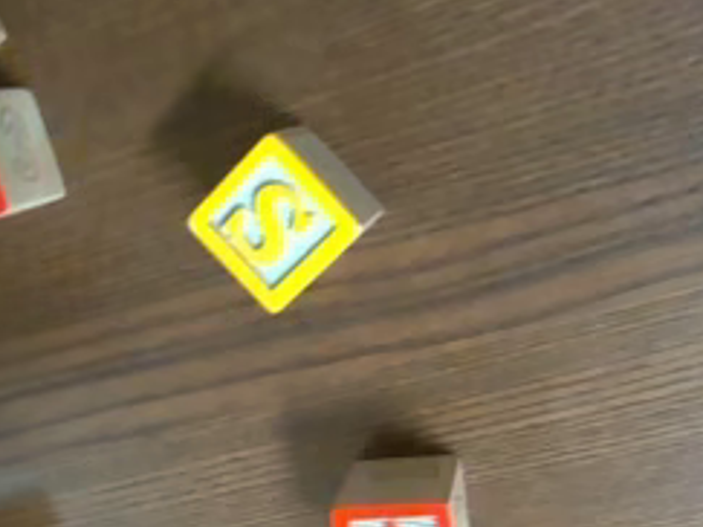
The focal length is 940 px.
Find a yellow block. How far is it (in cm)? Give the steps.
Pixel: (290, 209)
Endpoints: (229, 270), (337, 161)
Size in pixels = sqrt((337 - 229)**2 + (270 - 161)**2) = 153 px
Physical size ~ 3.7 cm
Distance = focal length * physical size / size in pixels = 940 * 3.7 / 153 = 22.7 cm
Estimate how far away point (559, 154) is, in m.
0.226
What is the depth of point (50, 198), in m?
0.251
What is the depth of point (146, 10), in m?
0.238
